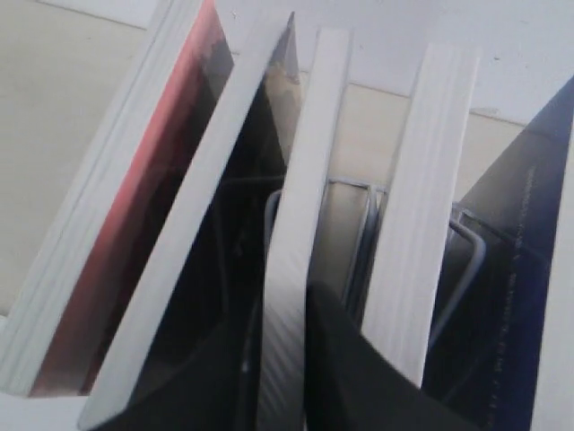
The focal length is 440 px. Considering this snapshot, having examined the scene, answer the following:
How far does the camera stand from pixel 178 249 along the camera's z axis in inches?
5.15

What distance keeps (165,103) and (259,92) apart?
3.3 centimetres

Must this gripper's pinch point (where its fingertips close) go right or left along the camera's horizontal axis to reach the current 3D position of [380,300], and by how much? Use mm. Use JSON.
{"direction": "right", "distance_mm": 25}

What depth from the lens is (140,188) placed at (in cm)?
14.4

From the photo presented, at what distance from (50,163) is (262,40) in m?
0.30

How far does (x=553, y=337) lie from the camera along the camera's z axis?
0.386ft

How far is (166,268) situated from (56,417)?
0.836 feet

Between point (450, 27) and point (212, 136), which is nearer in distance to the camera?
point (212, 136)

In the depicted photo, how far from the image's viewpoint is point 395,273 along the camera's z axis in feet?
0.39

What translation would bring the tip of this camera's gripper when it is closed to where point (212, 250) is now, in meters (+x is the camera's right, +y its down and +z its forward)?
(-0.025, -0.013, 0.034)

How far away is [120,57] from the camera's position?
16.72 inches

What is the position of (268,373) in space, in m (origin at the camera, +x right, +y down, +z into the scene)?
(-0.004, 0.040, 0.101)

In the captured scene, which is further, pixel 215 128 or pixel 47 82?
pixel 47 82

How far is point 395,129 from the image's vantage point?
376 mm

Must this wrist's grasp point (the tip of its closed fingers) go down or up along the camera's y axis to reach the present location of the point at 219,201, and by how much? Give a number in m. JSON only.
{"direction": "up", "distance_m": 0.030}

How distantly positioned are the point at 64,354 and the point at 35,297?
0.02 m

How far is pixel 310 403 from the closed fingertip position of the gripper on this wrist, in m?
0.03

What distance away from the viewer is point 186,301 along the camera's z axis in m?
0.14

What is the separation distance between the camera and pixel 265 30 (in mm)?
161

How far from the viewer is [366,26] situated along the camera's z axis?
0.33 metres

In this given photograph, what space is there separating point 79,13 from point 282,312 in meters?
0.46

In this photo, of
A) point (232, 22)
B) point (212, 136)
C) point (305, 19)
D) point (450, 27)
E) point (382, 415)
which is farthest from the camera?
point (232, 22)

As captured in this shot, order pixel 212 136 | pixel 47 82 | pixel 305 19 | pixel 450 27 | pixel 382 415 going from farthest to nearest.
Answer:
1. pixel 47 82
2. pixel 305 19
3. pixel 450 27
4. pixel 212 136
5. pixel 382 415

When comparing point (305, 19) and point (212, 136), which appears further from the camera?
point (305, 19)

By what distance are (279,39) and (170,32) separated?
0.131 ft

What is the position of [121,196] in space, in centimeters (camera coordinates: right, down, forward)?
(-5.0, 0.0, 13.7)

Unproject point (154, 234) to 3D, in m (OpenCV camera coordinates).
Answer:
(-0.047, 0.014, 0.159)
